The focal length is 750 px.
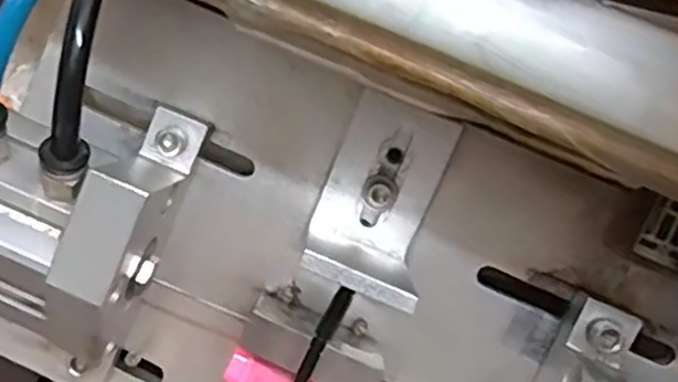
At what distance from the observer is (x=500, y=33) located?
0.618ft

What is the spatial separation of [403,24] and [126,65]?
0.443ft

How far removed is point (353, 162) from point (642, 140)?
0.354ft

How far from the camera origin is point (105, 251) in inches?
8.48

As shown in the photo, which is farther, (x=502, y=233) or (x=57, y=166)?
(x=502, y=233)

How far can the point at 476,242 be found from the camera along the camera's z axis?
11.22 inches

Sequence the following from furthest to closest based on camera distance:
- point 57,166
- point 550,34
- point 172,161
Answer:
point 172,161 > point 57,166 > point 550,34

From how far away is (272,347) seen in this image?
25.8 centimetres

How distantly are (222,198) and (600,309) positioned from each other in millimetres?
141

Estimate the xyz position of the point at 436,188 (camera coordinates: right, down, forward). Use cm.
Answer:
(3.5, -0.1, 27.8)

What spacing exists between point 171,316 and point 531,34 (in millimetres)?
175

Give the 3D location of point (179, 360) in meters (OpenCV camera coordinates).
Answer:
(-0.063, 0.066, 0.292)

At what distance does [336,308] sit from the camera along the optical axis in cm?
25.8

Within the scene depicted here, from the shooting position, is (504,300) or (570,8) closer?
(570,8)

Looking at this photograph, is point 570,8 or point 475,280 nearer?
point 570,8

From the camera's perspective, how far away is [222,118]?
11.29 inches

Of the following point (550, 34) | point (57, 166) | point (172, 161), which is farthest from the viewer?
point (172, 161)

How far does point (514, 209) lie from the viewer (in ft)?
0.930

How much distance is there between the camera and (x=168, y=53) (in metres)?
0.286

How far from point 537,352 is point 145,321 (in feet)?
0.486

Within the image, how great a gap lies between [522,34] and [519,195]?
0.105 meters

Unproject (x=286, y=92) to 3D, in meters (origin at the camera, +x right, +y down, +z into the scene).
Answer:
(-0.020, -0.038, 0.288)

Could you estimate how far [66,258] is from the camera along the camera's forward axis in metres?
0.216
